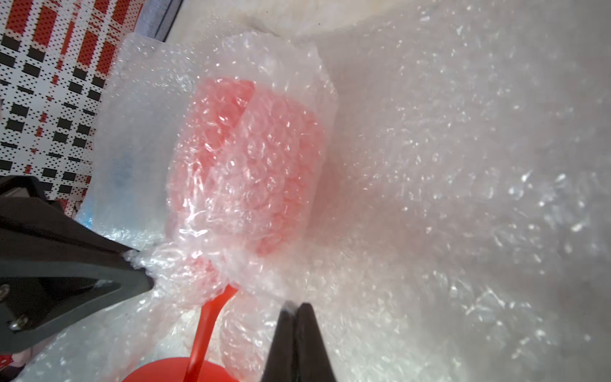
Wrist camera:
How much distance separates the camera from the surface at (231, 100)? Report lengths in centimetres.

10.9 centimeters

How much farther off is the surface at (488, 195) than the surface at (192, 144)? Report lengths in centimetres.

2.8 centimeters

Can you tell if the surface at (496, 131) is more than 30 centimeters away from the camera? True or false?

false

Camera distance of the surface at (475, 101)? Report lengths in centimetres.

14.9 centimeters

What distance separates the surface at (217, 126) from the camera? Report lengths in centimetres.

10.8 centimeters

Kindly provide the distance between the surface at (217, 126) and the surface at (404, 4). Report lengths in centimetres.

18.5 centimeters

